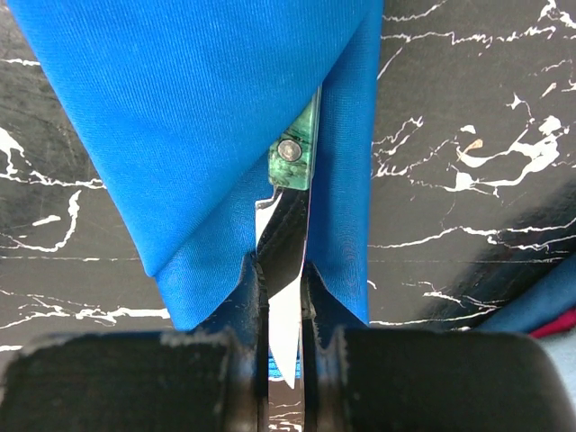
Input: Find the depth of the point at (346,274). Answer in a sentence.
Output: Looking through the camera, the point at (346,274) is about 140 mm away.
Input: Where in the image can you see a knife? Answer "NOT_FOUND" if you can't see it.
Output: (286,297)
